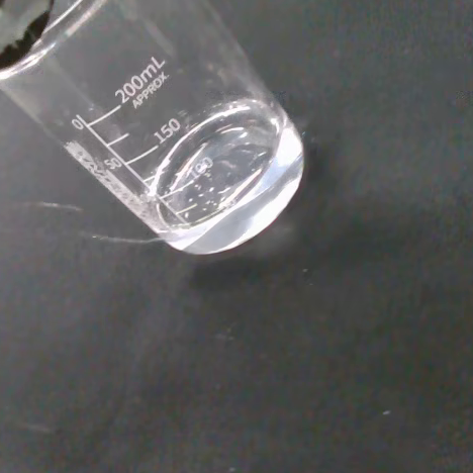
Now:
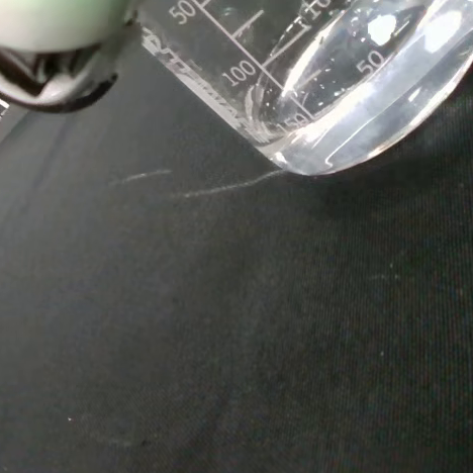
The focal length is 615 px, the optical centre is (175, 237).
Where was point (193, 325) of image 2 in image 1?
[97, 348]
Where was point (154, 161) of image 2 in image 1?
[65, 194]
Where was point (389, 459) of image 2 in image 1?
[214, 451]
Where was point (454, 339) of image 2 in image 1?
[256, 384]
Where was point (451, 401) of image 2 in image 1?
[249, 421]
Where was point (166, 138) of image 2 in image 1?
[76, 176]
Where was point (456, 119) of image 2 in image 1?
[276, 238]
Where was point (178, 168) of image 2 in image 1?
[86, 209]
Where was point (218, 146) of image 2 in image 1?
hidden
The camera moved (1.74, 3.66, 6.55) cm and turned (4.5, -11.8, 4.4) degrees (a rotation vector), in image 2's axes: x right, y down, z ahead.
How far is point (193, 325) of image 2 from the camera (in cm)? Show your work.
Match in image 1: (97, 348)
Lens distortion: small
With the camera's turn undone = (97, 348) rotated by (-4.5, 11.8, -4.4) degrees = (235, 399)
Disparity in y = 399 - 325 = 74 px
Pixels from centre = 399 - 237 = 162 px
Depth = (focal length * move down - pixels from centre * move ahead) / disparity = (615 * 3.66 - 162 * 6.55) / 74 = (2250.9 - 1061.1) / 74 = 1189.8 / 74 = 16.1 cm
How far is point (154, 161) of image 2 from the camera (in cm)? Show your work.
Match in image 1: (65, 194)
Lens distortion: small
With the camera's turn undone = (65, 194) rotated by (-4.5, 11.8, -4.4) degrees = (192, 246)
Disparity in y = 246 - 161 = 85 px
Pixels from centre = 246 - 237 = 9 px
Depth = (focal length * move down - pixels from centre * move ahead) / disparity = (615 * 3.66 - 9 * 6.55) / 85 = (2250.9 - 58.95) / 85 = 2191.95 / 85 = 25.8 cm
